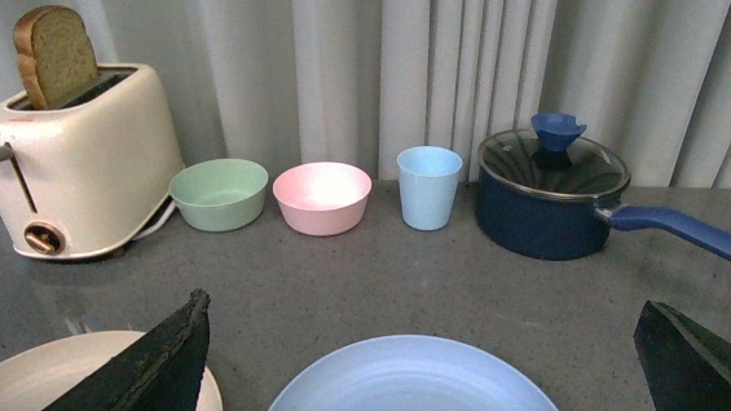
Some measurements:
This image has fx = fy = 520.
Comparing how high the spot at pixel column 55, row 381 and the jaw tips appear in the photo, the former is lower.
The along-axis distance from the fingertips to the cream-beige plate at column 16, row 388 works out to 0.19 meters.
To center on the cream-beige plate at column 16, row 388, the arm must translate left.
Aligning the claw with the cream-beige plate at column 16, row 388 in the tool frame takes 0.28 meters left and 0.25 meters down.
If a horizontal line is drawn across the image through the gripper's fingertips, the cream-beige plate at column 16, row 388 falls below it.
